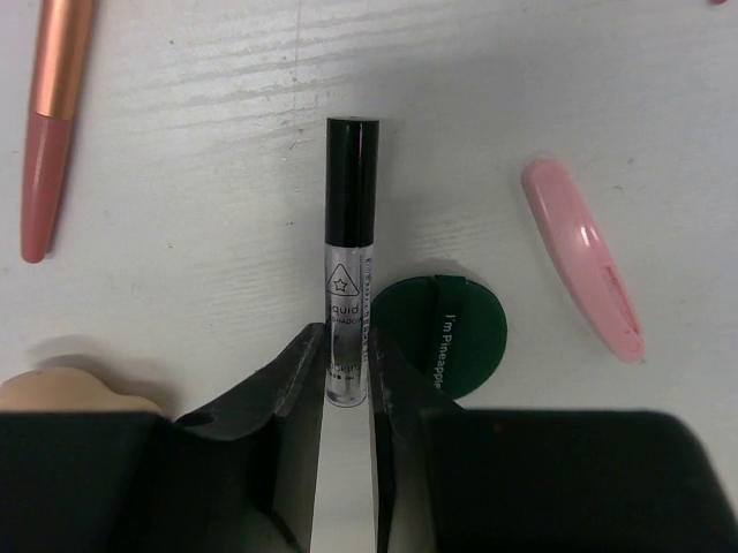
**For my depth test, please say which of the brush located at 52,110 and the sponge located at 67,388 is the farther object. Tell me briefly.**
The sponge.

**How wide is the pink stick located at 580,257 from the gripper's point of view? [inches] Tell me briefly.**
My estimate is 0.7 inches.

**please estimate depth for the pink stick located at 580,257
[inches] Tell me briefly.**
It's 5.7 inches away.

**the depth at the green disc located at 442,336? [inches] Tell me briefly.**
It's about 6.0 inches away.

